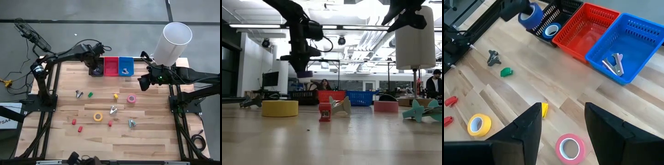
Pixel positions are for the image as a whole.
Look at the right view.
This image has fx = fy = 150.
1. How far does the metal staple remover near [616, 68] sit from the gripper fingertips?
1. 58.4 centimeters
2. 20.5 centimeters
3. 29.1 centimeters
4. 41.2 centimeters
3. 29.1 centimeters
